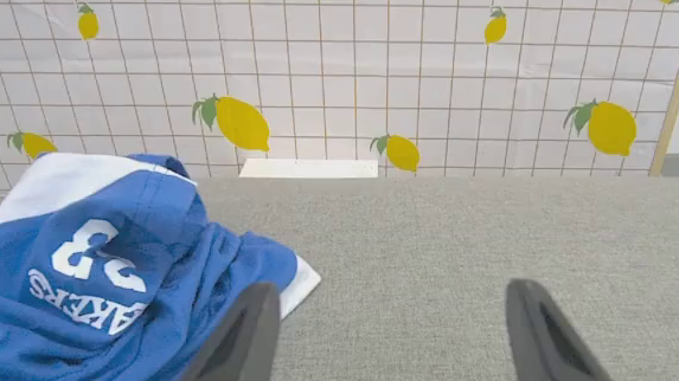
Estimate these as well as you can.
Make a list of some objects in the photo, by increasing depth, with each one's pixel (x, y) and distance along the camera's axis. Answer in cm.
- lemon print panel: [610, 128]; 90.7 cm
- lemon print panel: [237, 121]; 90.8 cm
- lemon print panel: [402, 153]; 93.5 cm

